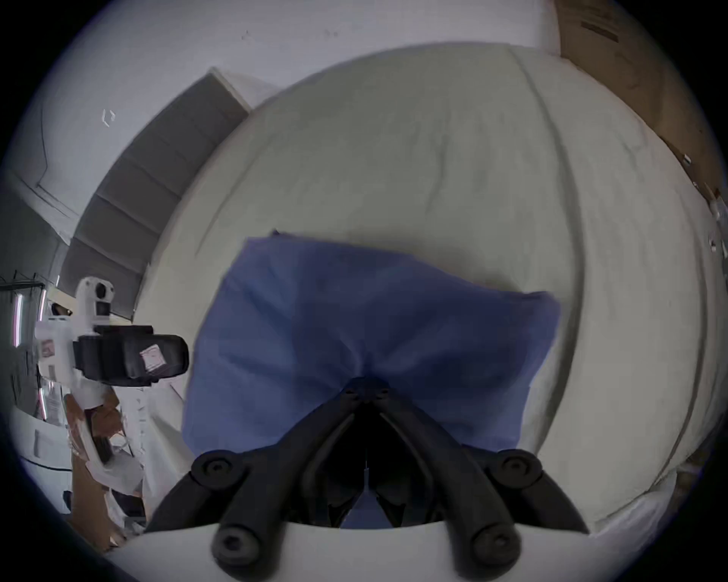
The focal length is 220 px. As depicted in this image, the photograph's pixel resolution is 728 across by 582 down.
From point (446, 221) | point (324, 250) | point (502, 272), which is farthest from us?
point (324, 250)

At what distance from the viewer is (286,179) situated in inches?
9.12

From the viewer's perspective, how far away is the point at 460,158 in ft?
0.50

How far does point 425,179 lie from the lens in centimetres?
15.8

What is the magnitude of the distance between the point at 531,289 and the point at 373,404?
0.365 feet

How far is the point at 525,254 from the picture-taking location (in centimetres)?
11.3

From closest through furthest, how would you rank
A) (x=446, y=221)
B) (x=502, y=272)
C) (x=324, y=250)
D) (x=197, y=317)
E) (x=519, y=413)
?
(x=519, y=413) < (x=502, y=272) < (x=446, y=221) < (x=324, y=250) < (x=197, y=317)

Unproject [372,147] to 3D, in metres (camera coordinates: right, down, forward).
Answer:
(0.008, -0.153, 0.196)

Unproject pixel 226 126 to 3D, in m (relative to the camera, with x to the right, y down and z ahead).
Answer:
(-0.635, -0.758, 0.663)

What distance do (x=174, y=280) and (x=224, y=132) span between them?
2.602ft

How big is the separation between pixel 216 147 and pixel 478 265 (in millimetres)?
870

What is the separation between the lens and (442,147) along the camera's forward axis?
16.4cm

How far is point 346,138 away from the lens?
21.9 cm

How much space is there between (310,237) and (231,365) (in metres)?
0.14

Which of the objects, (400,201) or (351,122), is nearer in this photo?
(400,201)

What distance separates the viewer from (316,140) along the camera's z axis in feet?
0.80

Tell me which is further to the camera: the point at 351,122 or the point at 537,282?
the point at 351,122

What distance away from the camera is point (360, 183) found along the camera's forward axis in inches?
7.13

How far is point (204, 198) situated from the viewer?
0.35 meters

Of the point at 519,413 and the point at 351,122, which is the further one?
the point at 351,122

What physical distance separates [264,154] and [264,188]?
0.389ft

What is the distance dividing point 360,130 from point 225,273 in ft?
0.77

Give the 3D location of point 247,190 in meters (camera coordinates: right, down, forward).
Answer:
(-0.171, -0.148, 0.264)
